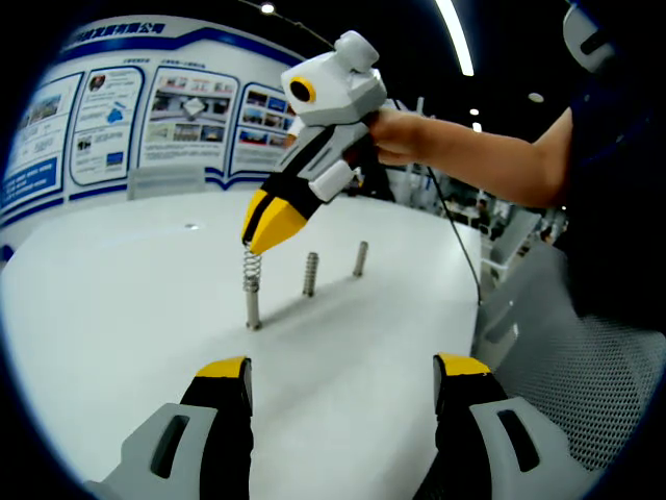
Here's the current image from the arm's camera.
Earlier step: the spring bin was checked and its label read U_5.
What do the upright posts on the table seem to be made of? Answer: They seem to be made of metal.
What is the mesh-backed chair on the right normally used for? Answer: Sitting on.
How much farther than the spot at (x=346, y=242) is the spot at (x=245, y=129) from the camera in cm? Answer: Approx. 141.7cm.
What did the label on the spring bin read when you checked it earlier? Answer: The label on the spring bin read U_5.
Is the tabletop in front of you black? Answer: No, it's white.
